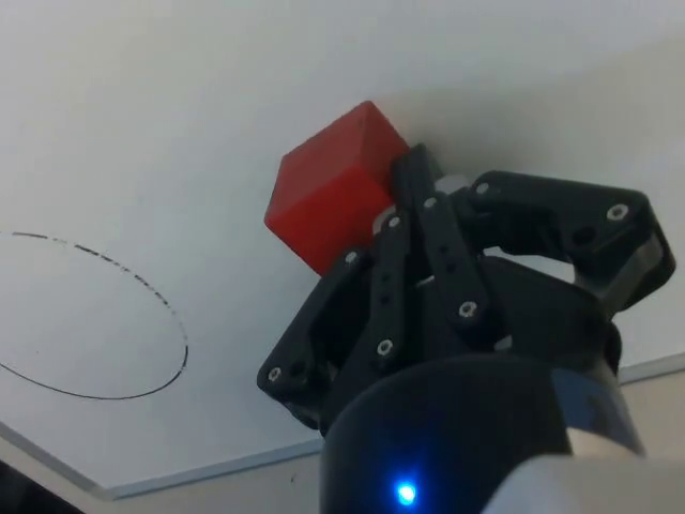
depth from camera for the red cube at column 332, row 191 243mm
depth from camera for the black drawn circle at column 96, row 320 389mm
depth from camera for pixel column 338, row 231 253mm
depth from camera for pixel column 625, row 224 149mm
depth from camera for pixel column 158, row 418 462mm
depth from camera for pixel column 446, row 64 254mm
